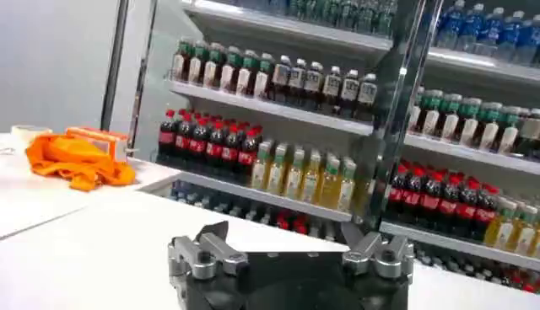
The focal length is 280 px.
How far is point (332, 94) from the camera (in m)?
1.13
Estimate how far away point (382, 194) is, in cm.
99.5
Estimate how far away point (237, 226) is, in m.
0.59
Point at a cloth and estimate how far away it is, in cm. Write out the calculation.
Location: (62, 155)
Edges: (30, 145), (129, 183)
Size in pixels = sqrt((129 - 30)^2 + (183 - 145)^2) = 106 px
Physical size ≈ 24.0 cm
Distance from the camera = focal length * physical size / size in pixels = 280 * 24.0 / 106 = 63.4 cm
